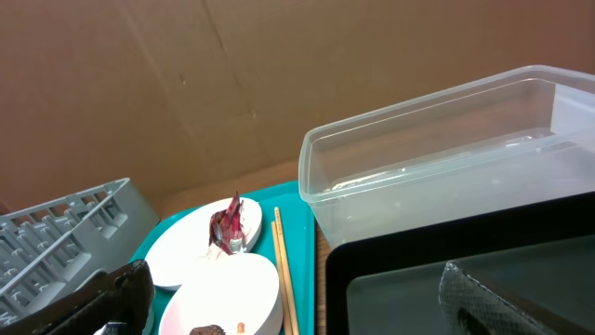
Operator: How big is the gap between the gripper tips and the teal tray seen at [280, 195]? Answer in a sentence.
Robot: The distance separating the teal tray seen at [280, 195] from the fingertips is 422 mm.
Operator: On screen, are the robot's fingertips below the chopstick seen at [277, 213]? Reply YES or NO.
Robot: YES.
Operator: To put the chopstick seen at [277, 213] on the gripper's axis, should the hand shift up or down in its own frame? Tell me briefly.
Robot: It's down in the gripper's frame.
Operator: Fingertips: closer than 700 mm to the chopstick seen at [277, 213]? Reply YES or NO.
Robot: YES
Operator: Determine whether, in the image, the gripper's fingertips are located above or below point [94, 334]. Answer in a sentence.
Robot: The gripper's fingertips appear above point [94, 334] in the image.
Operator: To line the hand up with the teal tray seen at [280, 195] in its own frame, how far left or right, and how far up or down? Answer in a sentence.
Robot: The gripper should go 28 mm to the left and 189 mm down.
